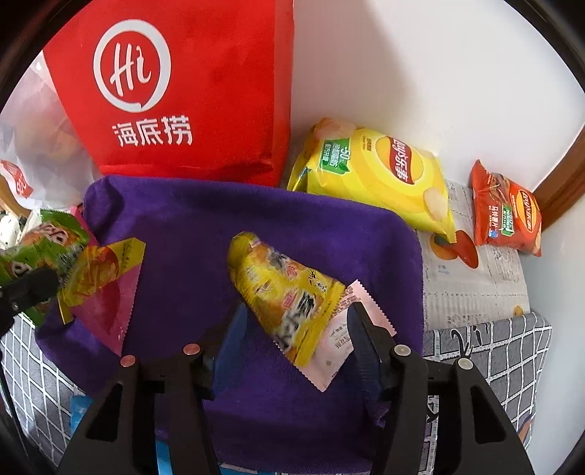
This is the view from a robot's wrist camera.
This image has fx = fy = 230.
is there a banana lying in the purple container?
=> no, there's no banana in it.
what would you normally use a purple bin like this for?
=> it's normally used for holding or storing things.
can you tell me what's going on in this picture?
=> two dark gripper fingers are over a purple bin with a few colourful packets in it, and there are more packets and a red bag around it.
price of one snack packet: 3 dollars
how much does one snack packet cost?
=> one snack packet costs 3 dollars.
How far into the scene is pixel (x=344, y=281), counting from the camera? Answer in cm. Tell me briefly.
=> Pixel (x=344, y=281) has a depth from the camera of 17.7 cm.
